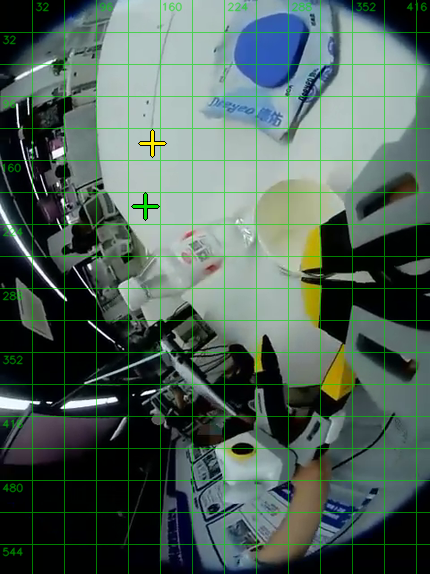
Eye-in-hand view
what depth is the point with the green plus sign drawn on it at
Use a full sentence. Along the camera's viewing axis, the point with the green plus sign drawn on it is 0.481 metres out.
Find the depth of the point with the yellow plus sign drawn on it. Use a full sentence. Relative to the camera, the point with the yellow plus sign drawn on it sits at a depth of 0.299 metres.
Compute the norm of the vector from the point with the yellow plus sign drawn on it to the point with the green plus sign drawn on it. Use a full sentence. The segment joining the point with the yellow plus sign drawn on it and the point with the green plus sign drawn on it has a length of 0.208 metres.
